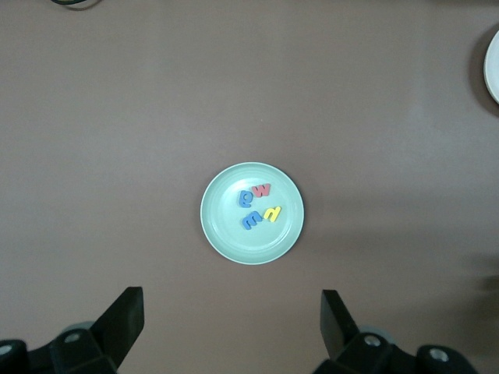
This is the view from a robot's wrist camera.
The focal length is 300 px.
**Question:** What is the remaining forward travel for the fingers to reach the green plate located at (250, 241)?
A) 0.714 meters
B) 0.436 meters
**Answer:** B

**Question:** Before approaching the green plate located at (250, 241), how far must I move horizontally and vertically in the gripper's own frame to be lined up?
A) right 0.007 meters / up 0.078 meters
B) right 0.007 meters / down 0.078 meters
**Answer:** B

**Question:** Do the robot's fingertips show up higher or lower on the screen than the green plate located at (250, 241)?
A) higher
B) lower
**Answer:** B

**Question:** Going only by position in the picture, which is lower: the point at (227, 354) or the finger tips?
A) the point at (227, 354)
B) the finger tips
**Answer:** A

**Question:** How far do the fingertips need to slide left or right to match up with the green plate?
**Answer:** Right 0.007 meters

